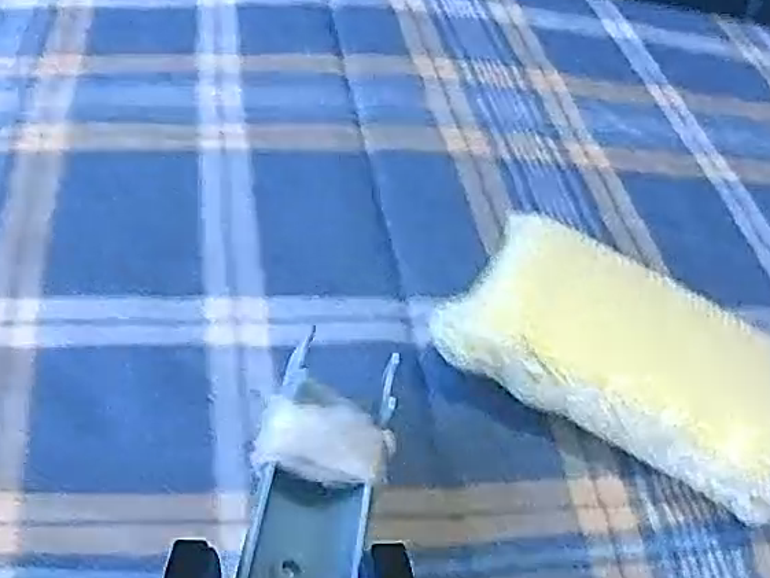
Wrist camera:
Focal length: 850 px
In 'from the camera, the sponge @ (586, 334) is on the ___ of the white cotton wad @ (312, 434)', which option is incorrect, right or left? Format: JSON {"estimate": "left"}
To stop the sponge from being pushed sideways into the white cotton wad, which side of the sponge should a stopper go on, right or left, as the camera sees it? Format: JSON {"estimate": "left"}
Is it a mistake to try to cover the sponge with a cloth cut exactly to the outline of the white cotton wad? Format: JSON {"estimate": "yes"}
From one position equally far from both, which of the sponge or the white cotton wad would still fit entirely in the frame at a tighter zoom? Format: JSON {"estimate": "the white cotton wad"}
